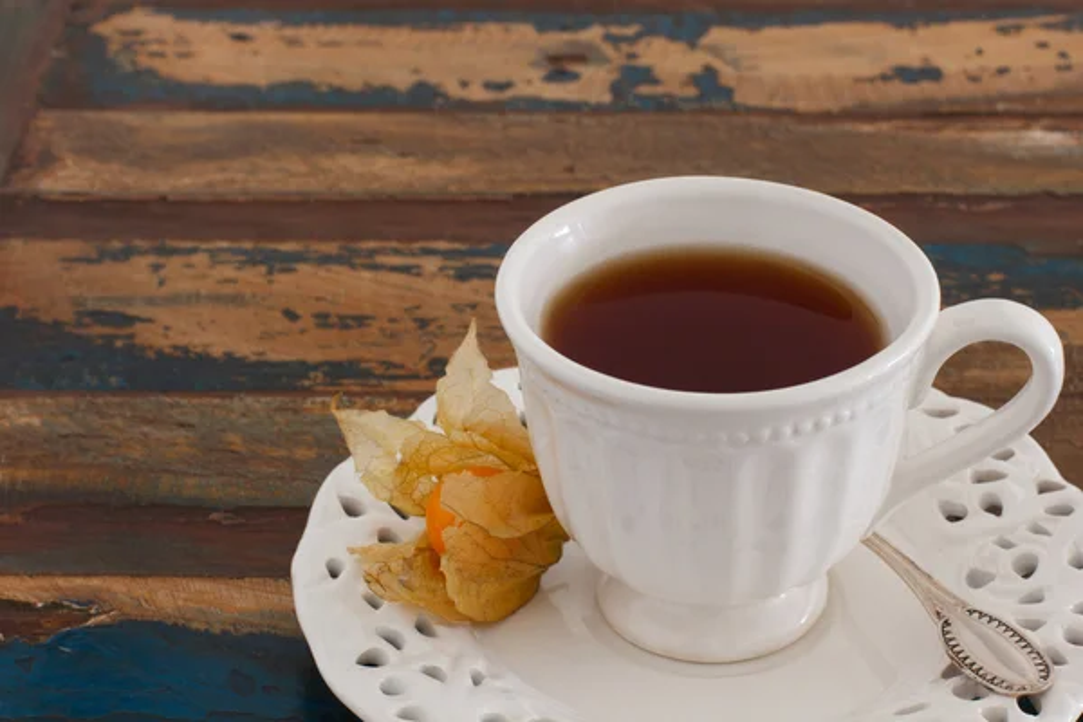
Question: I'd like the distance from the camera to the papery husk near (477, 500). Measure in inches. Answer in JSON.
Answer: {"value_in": 19.6}

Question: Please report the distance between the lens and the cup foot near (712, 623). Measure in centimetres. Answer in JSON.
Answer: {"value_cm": 49.3}

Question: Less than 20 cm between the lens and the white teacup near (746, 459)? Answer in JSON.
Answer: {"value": false}

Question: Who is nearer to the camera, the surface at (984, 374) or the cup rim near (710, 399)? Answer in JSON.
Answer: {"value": "cup rim near (710, 399)"}

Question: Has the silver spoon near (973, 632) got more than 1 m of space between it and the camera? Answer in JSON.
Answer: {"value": false}

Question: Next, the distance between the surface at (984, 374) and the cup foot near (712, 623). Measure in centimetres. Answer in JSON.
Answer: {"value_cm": 14.5}

